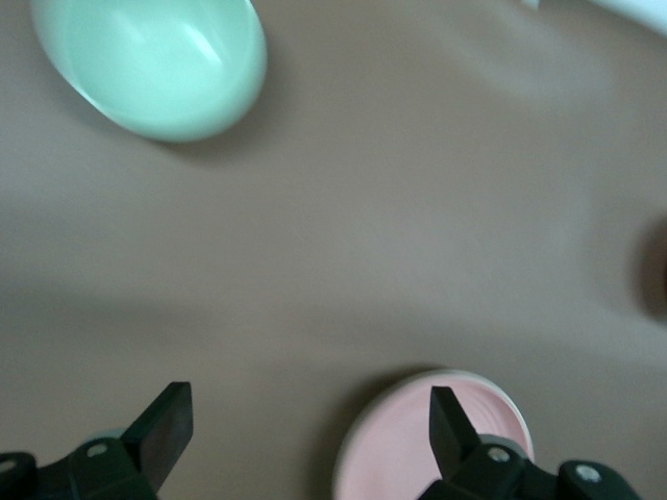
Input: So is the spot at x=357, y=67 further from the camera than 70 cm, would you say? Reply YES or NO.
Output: NO
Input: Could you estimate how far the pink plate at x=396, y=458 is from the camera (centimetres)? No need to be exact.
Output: 36
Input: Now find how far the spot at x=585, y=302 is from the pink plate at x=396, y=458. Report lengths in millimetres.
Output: 258
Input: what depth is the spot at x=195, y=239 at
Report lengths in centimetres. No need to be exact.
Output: 33
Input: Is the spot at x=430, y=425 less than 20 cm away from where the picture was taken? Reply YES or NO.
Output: YES
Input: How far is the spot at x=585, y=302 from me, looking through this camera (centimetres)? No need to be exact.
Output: 43
